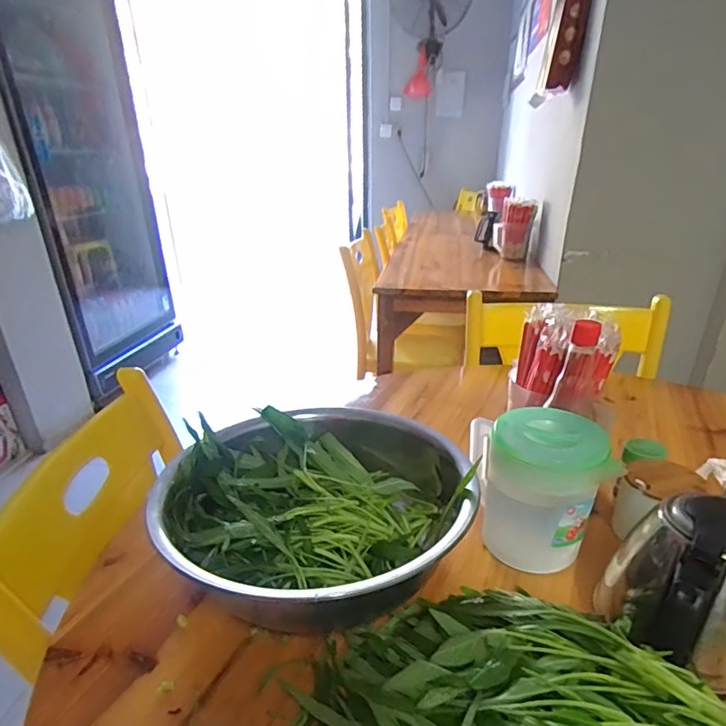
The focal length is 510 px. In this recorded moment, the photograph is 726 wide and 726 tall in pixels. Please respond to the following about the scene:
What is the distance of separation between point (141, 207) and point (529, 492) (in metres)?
2.139

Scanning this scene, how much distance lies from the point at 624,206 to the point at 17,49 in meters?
1.781

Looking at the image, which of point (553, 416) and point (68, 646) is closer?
point (68, 646)

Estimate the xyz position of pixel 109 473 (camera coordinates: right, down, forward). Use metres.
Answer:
(-0.317, 0.143, 0.628)

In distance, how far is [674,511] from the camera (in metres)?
0.404

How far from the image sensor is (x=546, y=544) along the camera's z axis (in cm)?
49.3

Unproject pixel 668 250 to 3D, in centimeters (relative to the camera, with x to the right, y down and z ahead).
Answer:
(85.5, -29.8, 148.8)

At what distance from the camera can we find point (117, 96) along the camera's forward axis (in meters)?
2.049

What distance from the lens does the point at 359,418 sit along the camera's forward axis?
0.628 metres

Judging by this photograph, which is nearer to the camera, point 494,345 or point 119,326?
point 494,345

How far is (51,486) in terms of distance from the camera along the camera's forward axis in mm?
520

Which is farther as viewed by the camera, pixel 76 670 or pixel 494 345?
pixel 494 345

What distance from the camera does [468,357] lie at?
1116 mm

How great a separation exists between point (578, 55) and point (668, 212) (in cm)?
46.8

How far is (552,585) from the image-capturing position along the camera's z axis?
49.7 centimetres

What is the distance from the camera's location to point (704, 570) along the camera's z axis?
0.348 meters

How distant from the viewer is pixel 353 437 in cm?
63.8

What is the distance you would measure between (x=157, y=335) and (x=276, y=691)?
6.985 feet

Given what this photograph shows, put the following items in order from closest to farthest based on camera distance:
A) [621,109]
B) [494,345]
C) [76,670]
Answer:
[76,670] → [494,345] → [621,109]

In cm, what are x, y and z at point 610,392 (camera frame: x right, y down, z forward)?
(44.6, 6.0, 91.9)

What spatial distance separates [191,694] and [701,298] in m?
1.647

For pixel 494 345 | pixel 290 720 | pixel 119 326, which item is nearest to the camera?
pixel 290 720

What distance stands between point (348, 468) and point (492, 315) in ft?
1.989
